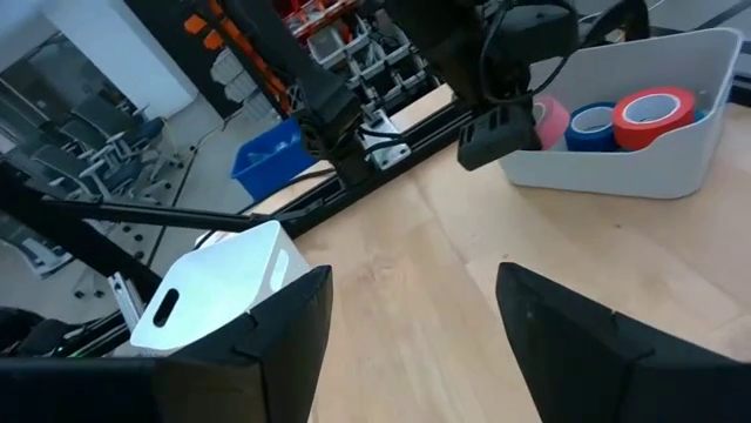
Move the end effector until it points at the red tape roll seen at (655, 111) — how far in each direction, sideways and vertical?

Right by 24.9 centimetres, up by 2.2 centimetres.

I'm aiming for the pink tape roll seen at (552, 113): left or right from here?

Right.

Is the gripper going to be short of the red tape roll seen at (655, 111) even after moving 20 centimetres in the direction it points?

Yes.

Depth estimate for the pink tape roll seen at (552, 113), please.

37.8 centimetres.

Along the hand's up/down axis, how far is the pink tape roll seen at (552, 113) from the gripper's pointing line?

Up by 1.7 centimetres.

